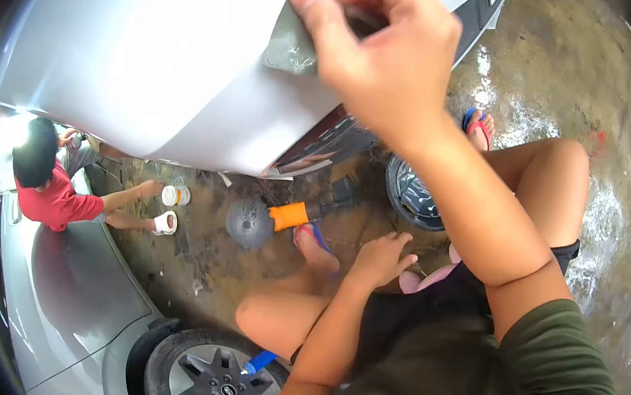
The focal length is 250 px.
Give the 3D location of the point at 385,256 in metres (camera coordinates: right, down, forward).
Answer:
(0.125, 0.107, 0.422)

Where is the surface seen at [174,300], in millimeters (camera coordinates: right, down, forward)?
(-868, 598, 1193)

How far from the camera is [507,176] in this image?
0.395m

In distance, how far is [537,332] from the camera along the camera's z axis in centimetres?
11.5

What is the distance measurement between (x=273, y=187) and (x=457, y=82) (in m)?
0.824

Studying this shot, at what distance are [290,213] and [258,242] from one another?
0.151 meters

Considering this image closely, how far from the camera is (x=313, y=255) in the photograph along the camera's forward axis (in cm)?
81.3

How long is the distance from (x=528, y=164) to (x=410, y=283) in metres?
0.532

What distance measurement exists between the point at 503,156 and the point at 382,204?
1.521 ft

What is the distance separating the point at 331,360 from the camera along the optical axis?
0.328 meters

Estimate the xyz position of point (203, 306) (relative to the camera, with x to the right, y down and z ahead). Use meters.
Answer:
(-0.607, 0.563, 1.106)

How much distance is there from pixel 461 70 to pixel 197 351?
1516mm

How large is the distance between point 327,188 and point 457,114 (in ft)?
1.824

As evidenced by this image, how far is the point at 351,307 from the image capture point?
1.228ft

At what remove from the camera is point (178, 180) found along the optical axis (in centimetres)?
116.9

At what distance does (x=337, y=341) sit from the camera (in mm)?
343

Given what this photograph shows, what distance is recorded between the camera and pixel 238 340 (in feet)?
3.206

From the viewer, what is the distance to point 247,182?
1033 millimetres
